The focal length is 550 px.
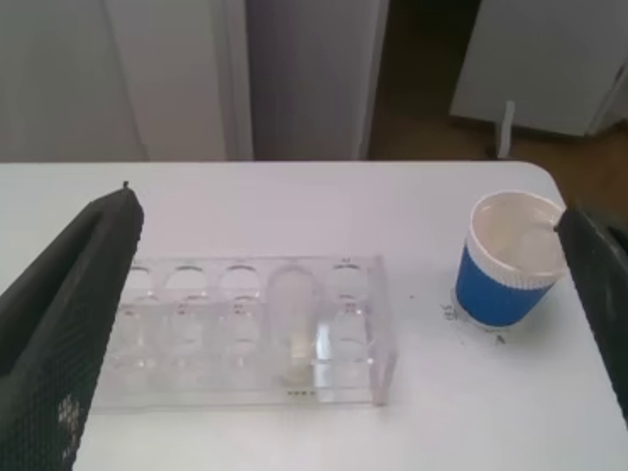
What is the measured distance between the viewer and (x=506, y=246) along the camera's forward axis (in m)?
0.385

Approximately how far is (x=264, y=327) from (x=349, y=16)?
83.1cm

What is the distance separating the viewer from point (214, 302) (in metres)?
0.364

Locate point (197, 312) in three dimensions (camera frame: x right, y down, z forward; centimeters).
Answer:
(-7.7, 5.0, 35.9)

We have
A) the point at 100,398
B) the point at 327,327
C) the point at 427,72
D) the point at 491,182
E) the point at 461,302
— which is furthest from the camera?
the point at 427,72

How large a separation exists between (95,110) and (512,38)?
1.062m

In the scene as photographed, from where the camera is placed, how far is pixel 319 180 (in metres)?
0.524

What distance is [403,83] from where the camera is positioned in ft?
5.955

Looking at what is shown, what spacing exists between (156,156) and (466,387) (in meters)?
1.158

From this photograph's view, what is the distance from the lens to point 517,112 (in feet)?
5.162

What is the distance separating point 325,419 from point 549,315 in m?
0.199

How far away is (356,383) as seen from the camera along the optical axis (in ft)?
1.263

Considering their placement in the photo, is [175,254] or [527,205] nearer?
[527,205]

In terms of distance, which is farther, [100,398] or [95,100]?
[95,100]

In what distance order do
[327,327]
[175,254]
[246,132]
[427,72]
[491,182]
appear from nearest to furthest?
[327,327] < [175,254] < [491,182] < [246,132] < [427,72]

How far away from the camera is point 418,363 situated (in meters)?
0.408

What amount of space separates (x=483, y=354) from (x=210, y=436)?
8.14 inches

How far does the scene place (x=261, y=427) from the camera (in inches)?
14.64

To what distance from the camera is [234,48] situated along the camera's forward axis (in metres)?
0.944

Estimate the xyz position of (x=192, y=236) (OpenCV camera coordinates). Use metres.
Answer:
(-0.106, 0.001, 0.474)

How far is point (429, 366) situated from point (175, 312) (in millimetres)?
188

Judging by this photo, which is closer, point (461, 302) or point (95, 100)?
point (461, 302)

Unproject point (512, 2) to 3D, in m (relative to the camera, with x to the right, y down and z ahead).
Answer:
(0.481, -0.566, 1.341)
